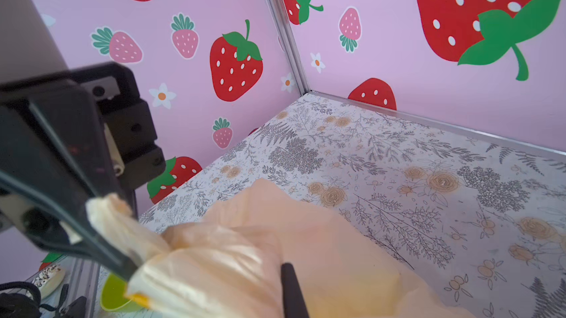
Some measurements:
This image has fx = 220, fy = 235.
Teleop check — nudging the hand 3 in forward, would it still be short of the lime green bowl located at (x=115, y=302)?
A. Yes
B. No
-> A. Yes
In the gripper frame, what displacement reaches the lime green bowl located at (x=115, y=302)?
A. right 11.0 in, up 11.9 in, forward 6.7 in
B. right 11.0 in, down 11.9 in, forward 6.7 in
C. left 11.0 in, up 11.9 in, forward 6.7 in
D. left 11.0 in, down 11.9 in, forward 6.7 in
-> D. left 11.0 in, down 11.9 in, forward 6.7 in
